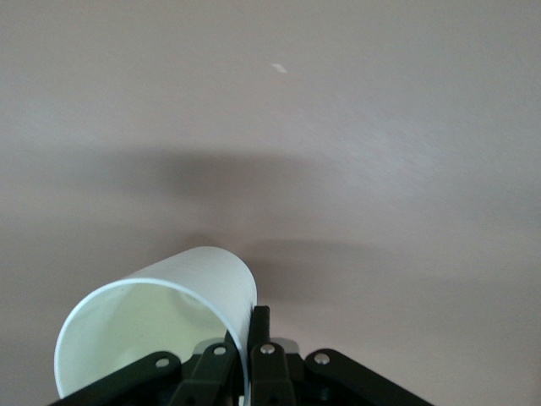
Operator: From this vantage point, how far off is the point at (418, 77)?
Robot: 21.5 cm
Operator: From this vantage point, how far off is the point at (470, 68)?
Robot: 21.3 cm
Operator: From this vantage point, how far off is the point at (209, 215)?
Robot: 23.4 cm
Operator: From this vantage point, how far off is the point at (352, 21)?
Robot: 21.3 cm
